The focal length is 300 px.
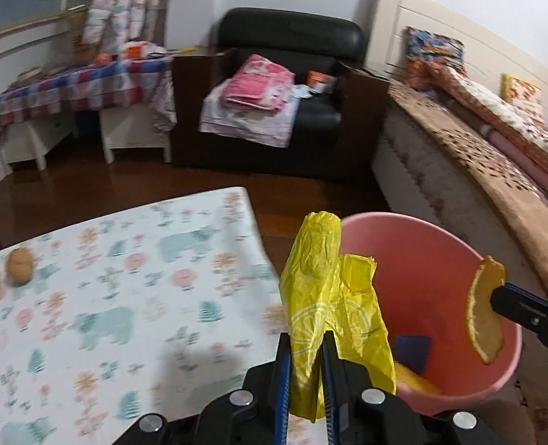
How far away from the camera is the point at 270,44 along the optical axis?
1.413 metres

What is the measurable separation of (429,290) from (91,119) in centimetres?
210.8

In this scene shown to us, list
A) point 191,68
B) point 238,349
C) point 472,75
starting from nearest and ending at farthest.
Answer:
1. point 238,349
2. point 191,68
3. point 472,75

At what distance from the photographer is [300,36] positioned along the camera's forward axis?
4.586ft

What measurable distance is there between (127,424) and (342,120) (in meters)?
1.232

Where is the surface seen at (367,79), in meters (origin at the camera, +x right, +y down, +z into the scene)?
(0.353, -0.593, 1.061)

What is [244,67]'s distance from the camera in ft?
4.289

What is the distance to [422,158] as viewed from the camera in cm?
86.8

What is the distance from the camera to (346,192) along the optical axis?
4.344 ft

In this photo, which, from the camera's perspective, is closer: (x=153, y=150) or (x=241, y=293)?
(x=241, y=293)

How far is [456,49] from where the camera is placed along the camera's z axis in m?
1.294

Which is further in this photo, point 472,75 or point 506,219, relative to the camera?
point 472,75

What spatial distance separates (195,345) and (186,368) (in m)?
0.021

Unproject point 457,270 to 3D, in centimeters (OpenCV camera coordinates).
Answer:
(22.0, 5.3, 30.4)

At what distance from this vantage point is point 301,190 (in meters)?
1.299

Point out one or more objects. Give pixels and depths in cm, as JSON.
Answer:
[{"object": "pink bucket", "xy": [445, 249], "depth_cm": 31.1}, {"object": "bear-and-flower cloth", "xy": [95, 317], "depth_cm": 22.3}, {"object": "crumpled yellow plastic bag", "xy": [325, 297], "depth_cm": 11.5}]

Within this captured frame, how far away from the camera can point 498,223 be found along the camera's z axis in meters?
0.501

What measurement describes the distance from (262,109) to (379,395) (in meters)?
1.166
